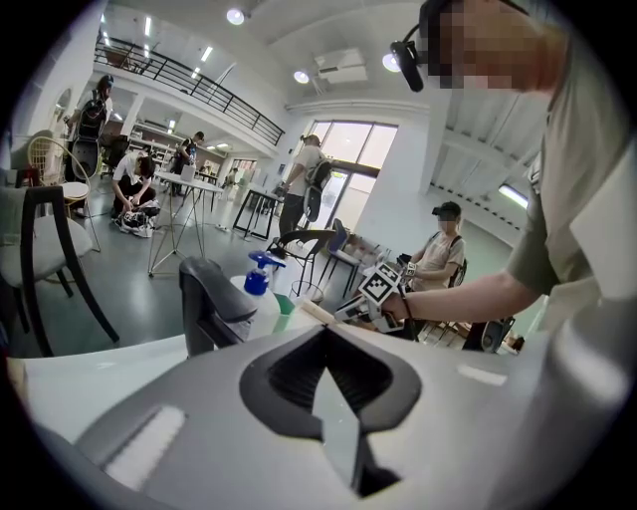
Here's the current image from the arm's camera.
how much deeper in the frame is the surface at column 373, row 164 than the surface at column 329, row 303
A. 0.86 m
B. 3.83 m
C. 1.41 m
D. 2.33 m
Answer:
D
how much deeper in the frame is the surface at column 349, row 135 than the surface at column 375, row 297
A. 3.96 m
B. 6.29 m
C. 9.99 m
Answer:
A
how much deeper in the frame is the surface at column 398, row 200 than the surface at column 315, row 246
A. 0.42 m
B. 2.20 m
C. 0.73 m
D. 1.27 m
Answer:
B
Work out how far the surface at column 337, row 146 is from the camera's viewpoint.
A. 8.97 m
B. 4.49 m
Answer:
B
